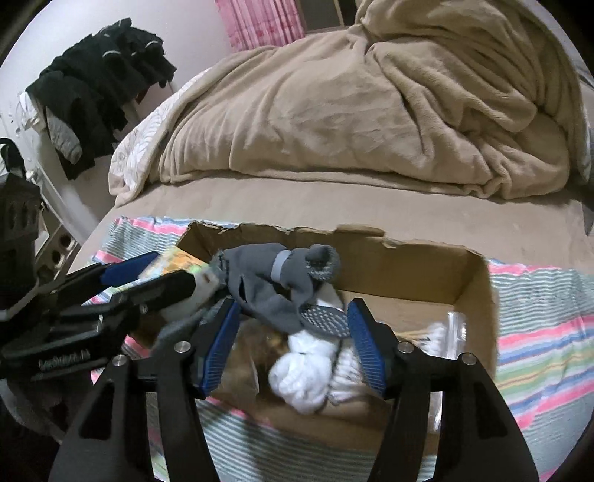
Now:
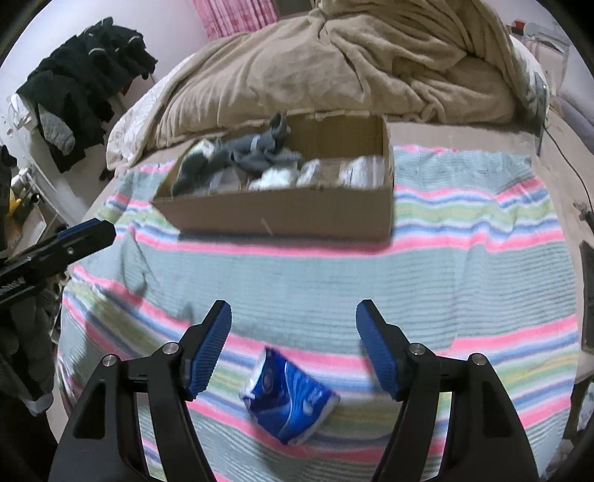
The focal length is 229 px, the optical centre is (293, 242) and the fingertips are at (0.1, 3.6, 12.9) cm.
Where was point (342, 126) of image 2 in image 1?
[424, 258]
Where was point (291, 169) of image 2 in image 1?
[332, 342]
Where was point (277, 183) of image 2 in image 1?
[313, 371]
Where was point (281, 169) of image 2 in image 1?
[319, 338]
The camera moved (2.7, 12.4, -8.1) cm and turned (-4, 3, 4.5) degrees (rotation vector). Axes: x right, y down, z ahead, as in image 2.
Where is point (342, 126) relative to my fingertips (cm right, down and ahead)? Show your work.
Same point in image 1: (424, 258)
Lens distortion: too large to triangulate
Depth ≈ 22.6 cm
Right of the camera ≈ 5.4 cm
Down from the camera ≈ -12.9 cm
Offset = (right, down, depth) - fingertips = (5.4, -12.9, 22.6) - (0.1, 3.6, 12.9) = (5.3, -16.5, 9.7) cm
Between the fingers? no
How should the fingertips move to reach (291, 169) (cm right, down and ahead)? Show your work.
Same point in image 1: (332, 342)
Lens distortion: small
Without the rotation = (332, 342) rotated by (4, -3, -4.5) degrees = (326, 320)
Parallax in y = 320 - 169 = 151 px
Pixels from centre = 320 - 242 = 78 px
Depth = (focal length * move down - pixels from centre * move ahead) / parallax = (229 * 12.4 - 78 * (-8.1)) / 151 = (2839.6 - (-631.8)) / 151 = 3471.4 / 151 = 23.0 cm
Right of the camera ≈ -0.2 cm
Down from the camera ≈ -7.7 cm
Offset = (right, down, depth) - fingertips = (-0.2, -7.7, 23.0) - (0.1, 3.6, 12.9) = (-0.3, -11.3, 10.1) cm
Between the fingers? no
